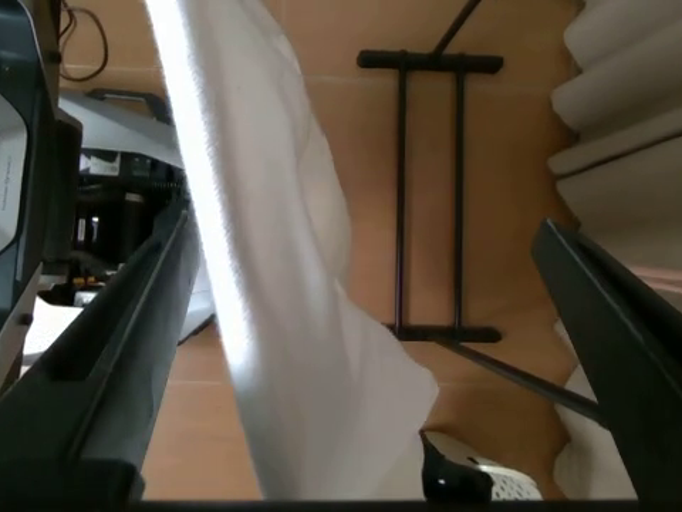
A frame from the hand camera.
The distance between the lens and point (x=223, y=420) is 1.20 m.
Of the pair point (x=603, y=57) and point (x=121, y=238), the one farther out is point (x=603, y=57).
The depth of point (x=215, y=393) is 1.20 m.
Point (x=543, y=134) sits 1.24 m from the camera.
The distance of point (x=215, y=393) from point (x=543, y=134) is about 1.12 m.
